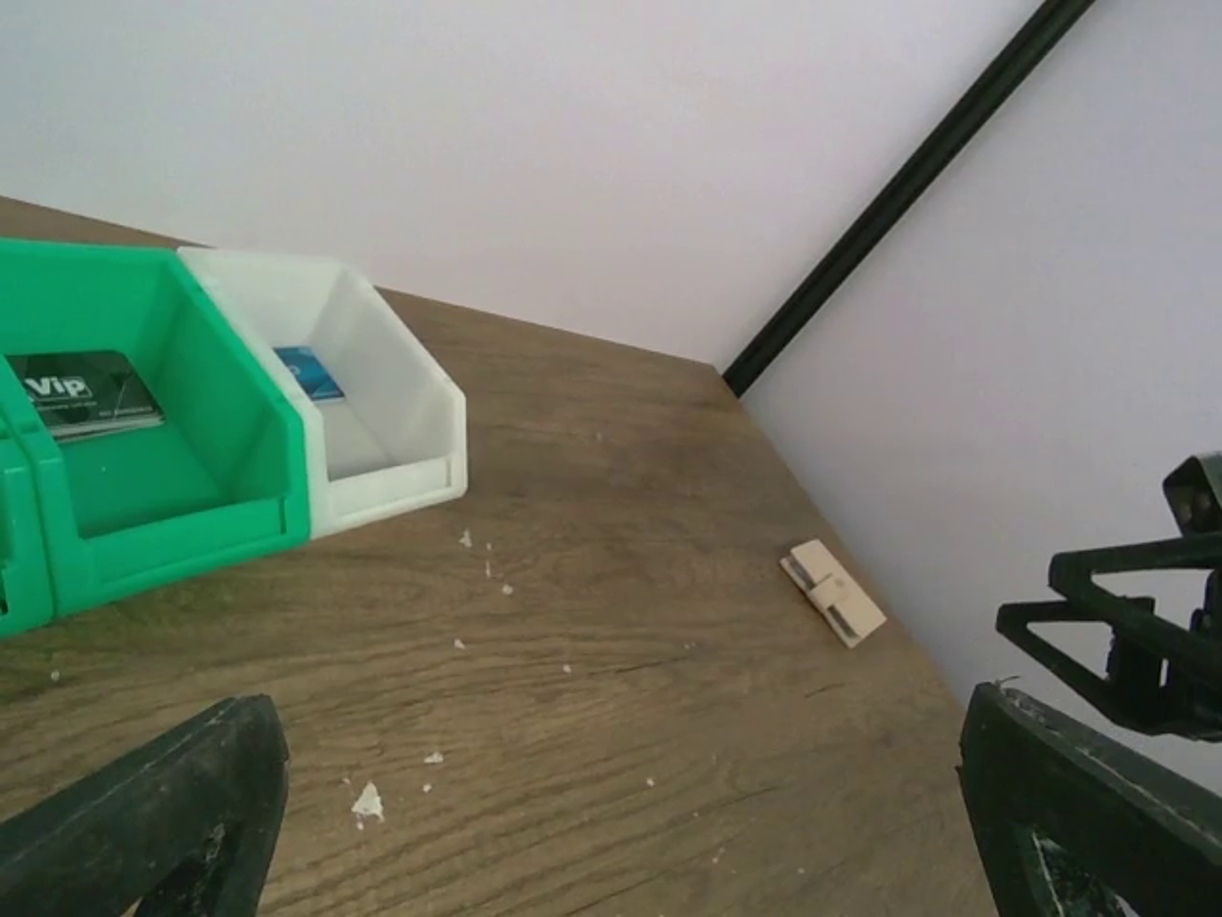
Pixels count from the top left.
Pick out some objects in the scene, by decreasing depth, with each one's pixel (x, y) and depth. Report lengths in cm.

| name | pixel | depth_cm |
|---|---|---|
| beige plastic part | [846, 608] | 72.1 |
| blue card | [302, 362] | 53.9 |
| white plastic bin | [398, 444] | 51.8 |
| green plastic bin | [222, 480] | 42.1 |
| green plastic bin | [25, 593] | 29.4 |

